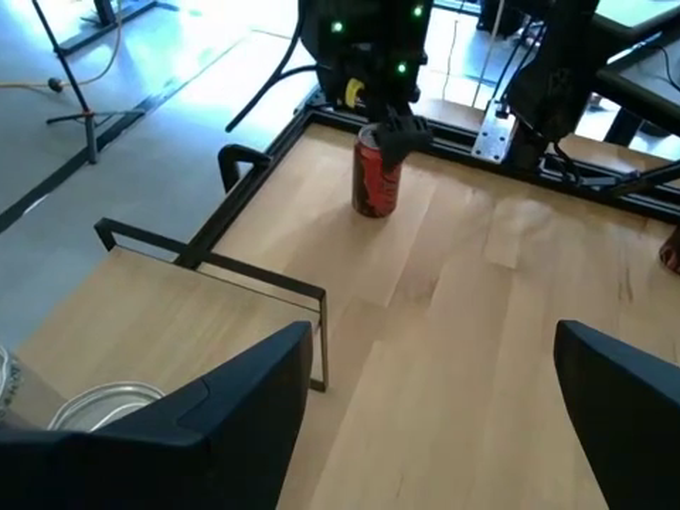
At what distance from the camera does the spot at (499,417) appear? Use a full sentence.
Answer: From where the picture was taken, the spot at (499,417) is about 474 millimetres away.
Depth to the spot at (445,57), please. Use a full sentence.
Answer: The camera sees the spot at (445,57) at a depth of 2752 millimetres.
Quick sanity check: the spot at (652,225) more than 1000 millimetres out from the camera? True or false?
Answer: false
Please report the distance between the lens and the spot at (115,346). Use a full sentence.
Answer: The distance between the camera and the spot at (115,346) comes out to 360 millimetres.
how far away is the spot at (268,60) from the camera in this shot
Use a full sentence.
Answer: The spot at (268,60) lies at roughly 2649 millimetres from the camera.
Calculate the distance from the spot at (268,60) to the spot at (173,75). Use a full sentence.
Answer: Taking depth into account, the spot at (268,60) and the spot at (173,75) are 517 millimetres apart.
How far does the spot at (397,303) lie from the point of view of this shot? Use a full sentence.
Answer: The photo places the spot at (397,303) at a depth of 566 millimetres.
